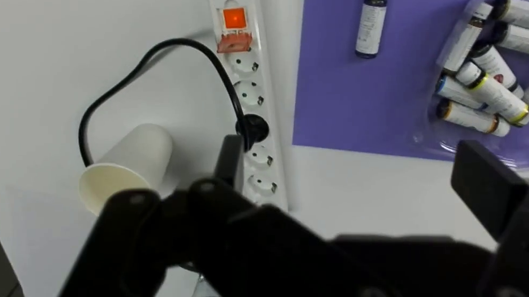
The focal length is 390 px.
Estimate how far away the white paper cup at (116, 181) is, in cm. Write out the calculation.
Physical size ≈ 12.7 cm
Opposite edges: (86, 206), (171, 138)
Size in the image = √((171 − 86)² + (206 − 138)²) = 109 px
Distance = focal length × physical size / size in the image = 390 × 12.7 / 109 = 45.4 cm
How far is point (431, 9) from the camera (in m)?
0.41
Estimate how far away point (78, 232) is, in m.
0.63
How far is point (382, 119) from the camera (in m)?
0.48
